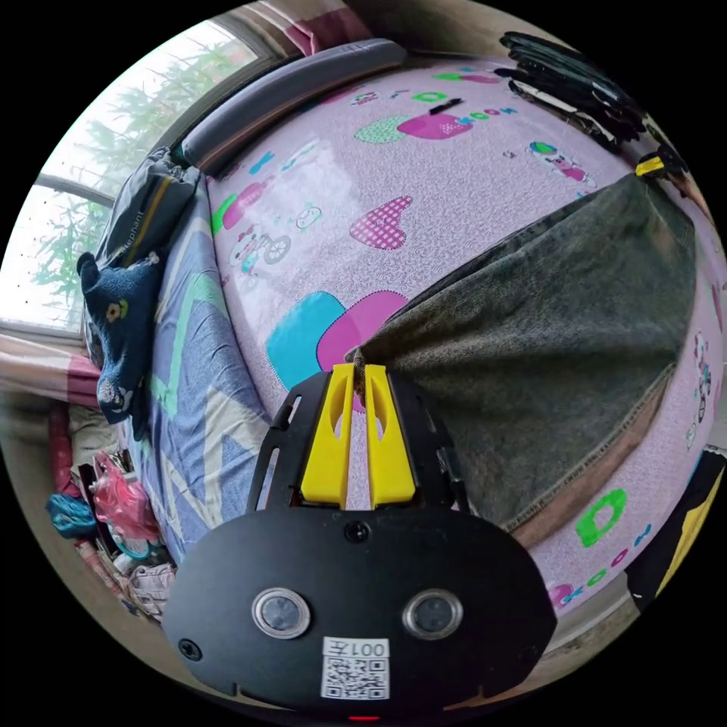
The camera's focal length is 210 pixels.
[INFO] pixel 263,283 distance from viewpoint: 34.0 centimetres
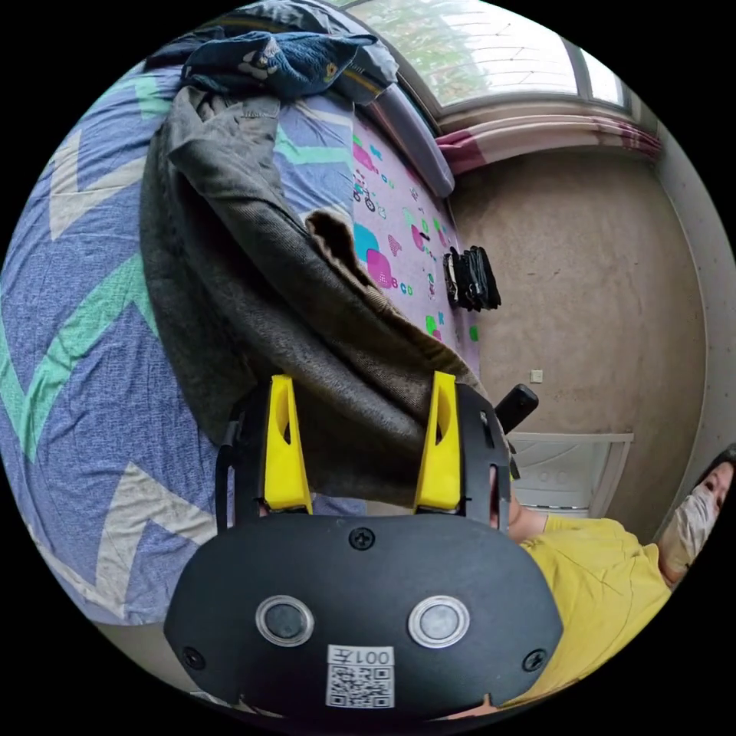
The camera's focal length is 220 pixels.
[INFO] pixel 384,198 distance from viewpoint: 68.7 centimetres
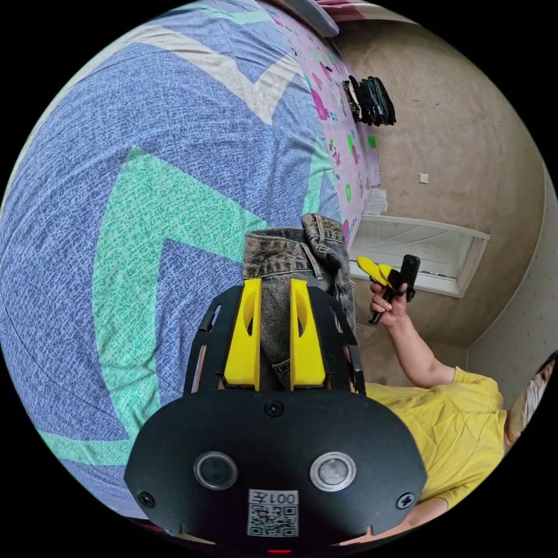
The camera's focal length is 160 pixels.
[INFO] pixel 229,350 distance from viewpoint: 7.4 centimetres
